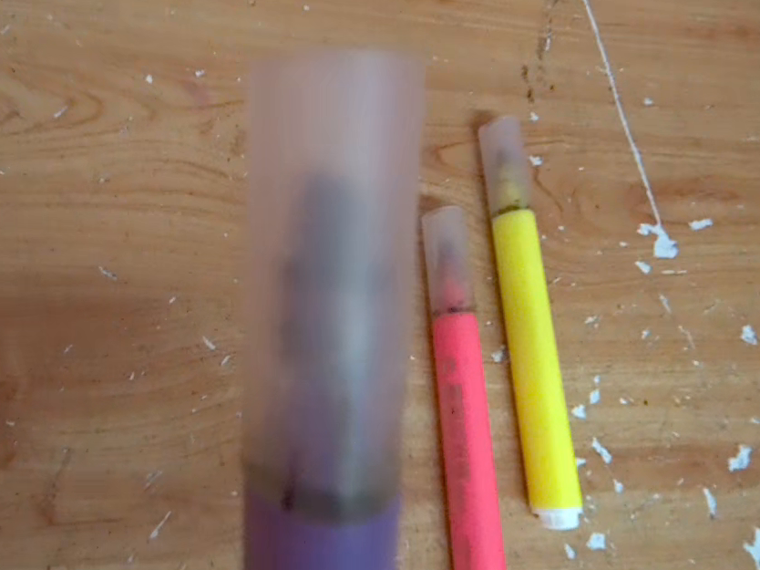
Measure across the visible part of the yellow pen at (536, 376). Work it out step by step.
Real span ≈ 13.3 cm
Opposite edges: (496, 120), (560, 528)
Span in pixels = √((560 - 496)² + (528 - 120)²) = 413 px
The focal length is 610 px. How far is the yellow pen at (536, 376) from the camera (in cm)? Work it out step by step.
Distance = focal length × real span / span in pixels = 610 × 13.3 / 413 = 19.6 cm
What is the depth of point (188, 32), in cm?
23.4
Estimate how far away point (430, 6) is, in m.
0.256
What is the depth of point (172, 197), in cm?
21.4
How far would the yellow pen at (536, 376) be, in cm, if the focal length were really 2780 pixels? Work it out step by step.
Distance = focal length × real span / span in pixels = 2780 × 13.3 / 413 = 89.5 cm
